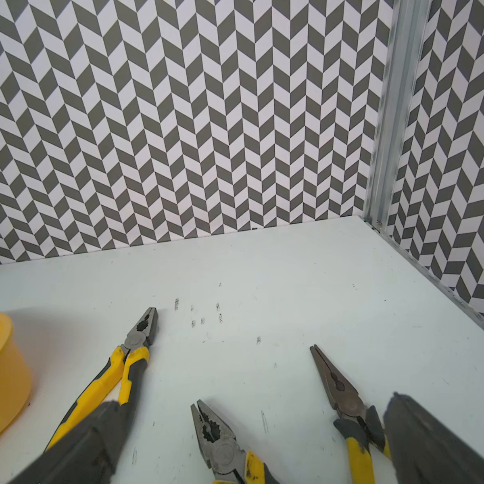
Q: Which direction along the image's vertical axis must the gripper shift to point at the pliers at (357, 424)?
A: down
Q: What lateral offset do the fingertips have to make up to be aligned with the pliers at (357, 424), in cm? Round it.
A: right by 9
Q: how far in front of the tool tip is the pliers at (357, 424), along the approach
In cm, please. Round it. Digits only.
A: 6
